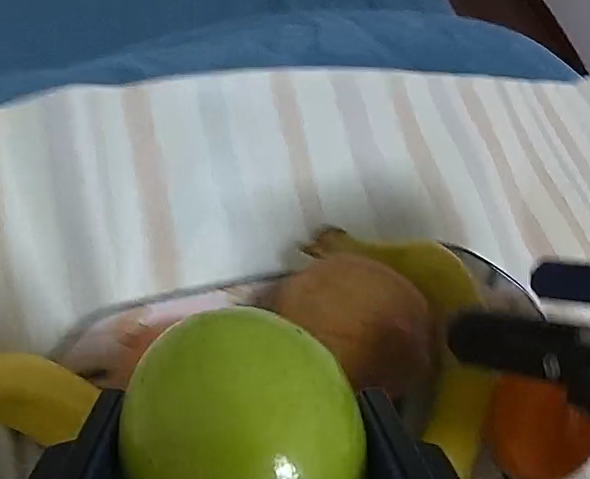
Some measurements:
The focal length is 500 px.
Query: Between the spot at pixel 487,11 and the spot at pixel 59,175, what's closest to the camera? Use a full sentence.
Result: In the depth comparison of the spot at pixel 487,11 and the spot at pixel 59,175, the closer one is the spot at pixel 59,175.
